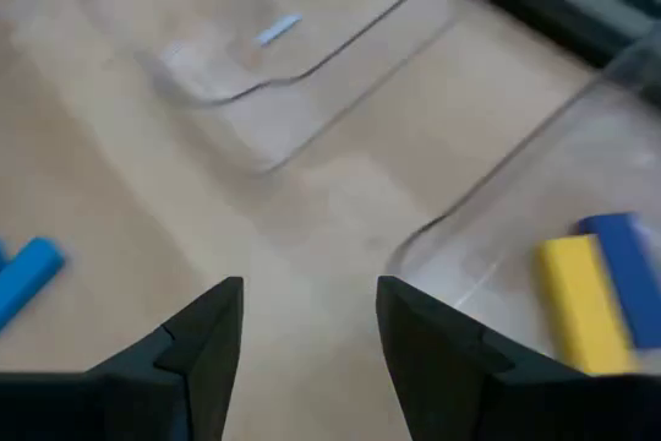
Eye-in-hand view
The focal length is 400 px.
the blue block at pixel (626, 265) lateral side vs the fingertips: right
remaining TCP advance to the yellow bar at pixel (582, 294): 9 cm
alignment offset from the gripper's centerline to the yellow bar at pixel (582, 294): right 16 cm and down 6 cm
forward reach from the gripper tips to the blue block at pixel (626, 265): 10 cm
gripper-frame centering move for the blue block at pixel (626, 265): right 18 cm and down 4 cm
